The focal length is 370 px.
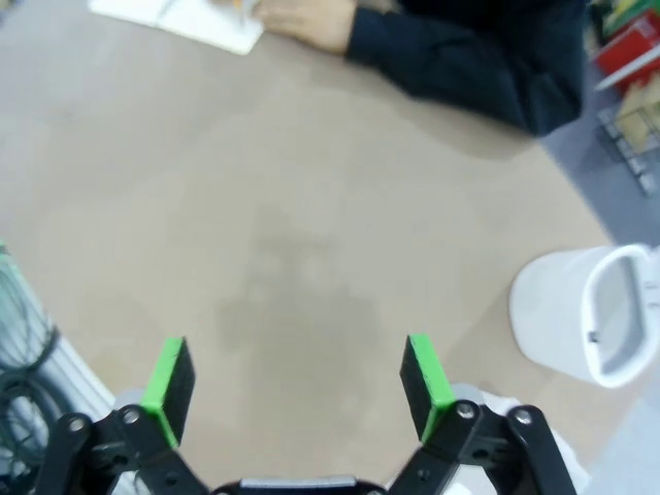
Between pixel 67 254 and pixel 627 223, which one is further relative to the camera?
pixel 627 223

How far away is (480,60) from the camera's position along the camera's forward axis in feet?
1.12

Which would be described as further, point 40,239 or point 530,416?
point 40,239

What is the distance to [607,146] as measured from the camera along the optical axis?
141.9 centimetres

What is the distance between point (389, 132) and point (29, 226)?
0.46m

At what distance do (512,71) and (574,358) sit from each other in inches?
12.08

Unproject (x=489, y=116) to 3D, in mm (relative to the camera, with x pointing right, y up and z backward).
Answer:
(189, 168, -399)

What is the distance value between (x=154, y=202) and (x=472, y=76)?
14.66 inches

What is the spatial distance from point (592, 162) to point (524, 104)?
146.7 centimetres

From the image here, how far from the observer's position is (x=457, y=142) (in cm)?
41.2

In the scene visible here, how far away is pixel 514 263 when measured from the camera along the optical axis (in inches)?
16.25

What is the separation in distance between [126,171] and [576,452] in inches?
27.96

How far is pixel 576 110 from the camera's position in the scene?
36.9 cm

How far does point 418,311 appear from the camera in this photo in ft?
1.32

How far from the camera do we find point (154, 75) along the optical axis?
15.17 inches

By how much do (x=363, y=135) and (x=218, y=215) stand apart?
0.18 m

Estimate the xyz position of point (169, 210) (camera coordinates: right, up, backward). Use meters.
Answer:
(-0.175, 0.050, -0.383)

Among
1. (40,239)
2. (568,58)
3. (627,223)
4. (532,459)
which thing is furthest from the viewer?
(627,223)

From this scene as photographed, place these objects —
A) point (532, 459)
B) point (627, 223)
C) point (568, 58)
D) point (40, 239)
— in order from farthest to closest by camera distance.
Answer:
point (627, 223), point (40, 239), point (568, 58), point (532, 459)

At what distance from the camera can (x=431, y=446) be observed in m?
0.08

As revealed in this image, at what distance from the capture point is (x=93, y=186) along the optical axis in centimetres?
37.6

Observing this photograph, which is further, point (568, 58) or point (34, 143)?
point (34, 143)

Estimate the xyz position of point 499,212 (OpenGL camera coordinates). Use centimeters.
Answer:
(20.1, 5.2, -41.3)
